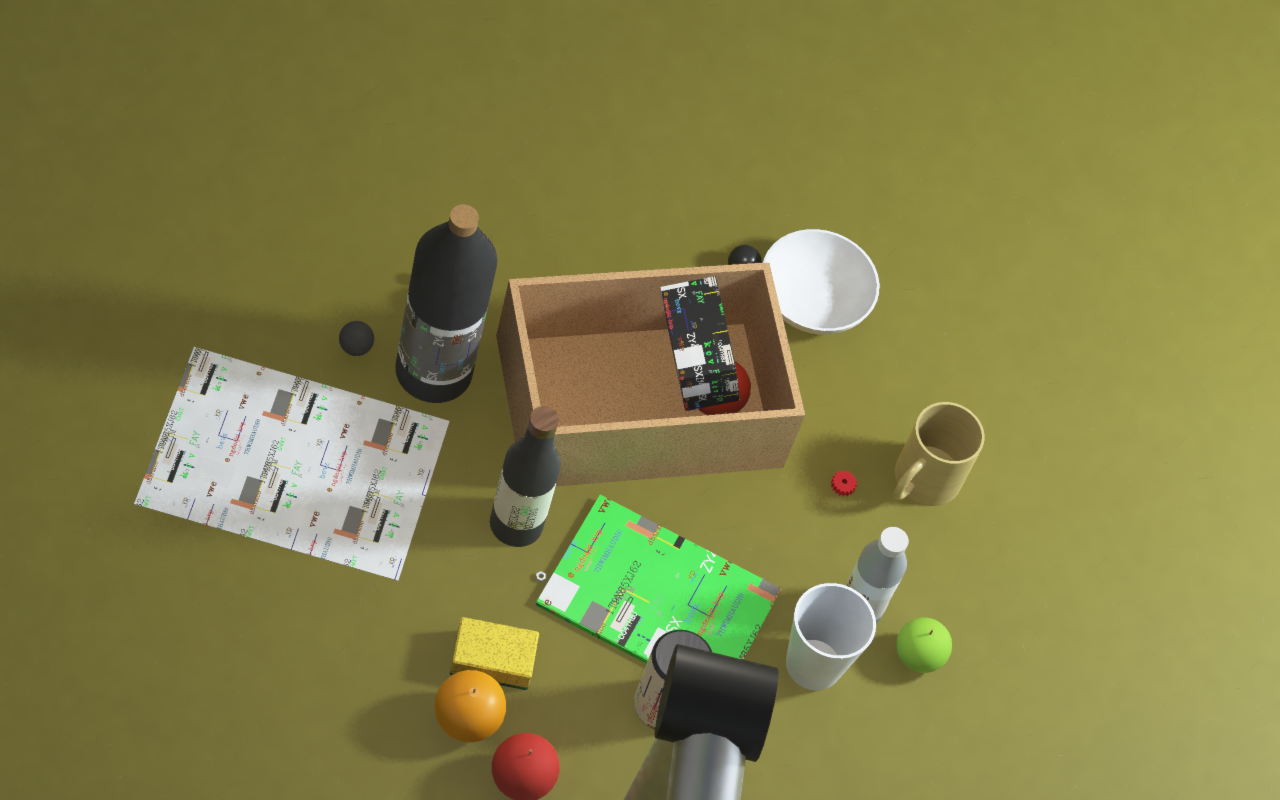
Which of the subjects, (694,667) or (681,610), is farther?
(681,610)

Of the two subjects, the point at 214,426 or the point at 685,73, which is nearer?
the point at 214,426

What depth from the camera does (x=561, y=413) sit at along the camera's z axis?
336.4cm

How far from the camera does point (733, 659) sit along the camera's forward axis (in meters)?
2.44

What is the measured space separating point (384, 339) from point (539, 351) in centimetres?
17.7

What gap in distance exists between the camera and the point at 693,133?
11.799 ft

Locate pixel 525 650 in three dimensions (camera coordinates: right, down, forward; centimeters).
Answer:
(-12.2, 26.6, 317.2)

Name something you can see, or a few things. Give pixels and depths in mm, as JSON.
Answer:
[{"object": "book", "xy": [653, 587], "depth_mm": 3264}]

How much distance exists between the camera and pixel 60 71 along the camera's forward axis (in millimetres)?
3494

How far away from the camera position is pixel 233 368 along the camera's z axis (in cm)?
332.9

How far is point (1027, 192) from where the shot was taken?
3632mm

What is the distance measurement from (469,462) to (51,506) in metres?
0.46

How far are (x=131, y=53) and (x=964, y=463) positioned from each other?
1.09 m

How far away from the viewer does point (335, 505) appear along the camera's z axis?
10.703ft

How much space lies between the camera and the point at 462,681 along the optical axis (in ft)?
10.19

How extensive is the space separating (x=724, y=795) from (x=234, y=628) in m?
0.91

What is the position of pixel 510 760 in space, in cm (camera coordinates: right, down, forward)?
(-13.4, 37.2, 307.6)
